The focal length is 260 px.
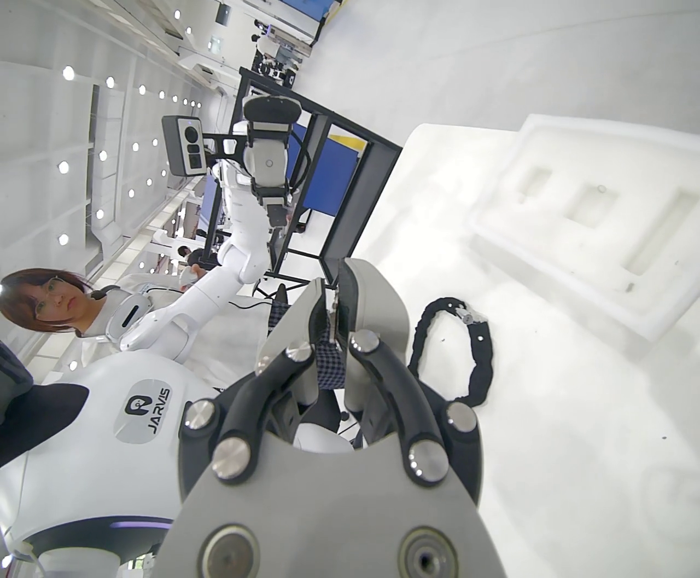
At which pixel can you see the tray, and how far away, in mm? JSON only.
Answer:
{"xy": [590, 220], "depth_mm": 308}

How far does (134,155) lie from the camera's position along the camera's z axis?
185.56 inches

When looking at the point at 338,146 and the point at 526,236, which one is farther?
the point at 338,146

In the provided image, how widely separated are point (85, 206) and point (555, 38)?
5828mm

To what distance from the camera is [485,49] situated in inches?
51.64

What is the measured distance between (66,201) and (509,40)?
210.91 inches

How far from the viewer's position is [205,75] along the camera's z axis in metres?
5.511

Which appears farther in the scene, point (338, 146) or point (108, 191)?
point (108, 191)

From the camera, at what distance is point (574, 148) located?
1.094 ft

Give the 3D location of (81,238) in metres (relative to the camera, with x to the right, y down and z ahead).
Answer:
(-4.186, -0.651, 4.049)

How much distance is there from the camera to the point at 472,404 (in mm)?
408

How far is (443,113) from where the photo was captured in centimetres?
150.9

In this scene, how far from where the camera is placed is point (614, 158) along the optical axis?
0.290 m

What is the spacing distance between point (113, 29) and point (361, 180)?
502.2 centimetres

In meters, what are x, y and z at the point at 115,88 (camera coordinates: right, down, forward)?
(-3.527, -2.994, 3.812)

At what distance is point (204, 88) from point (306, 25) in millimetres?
2709

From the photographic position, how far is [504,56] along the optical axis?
1201 mm

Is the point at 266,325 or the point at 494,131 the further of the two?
the point at 266,325
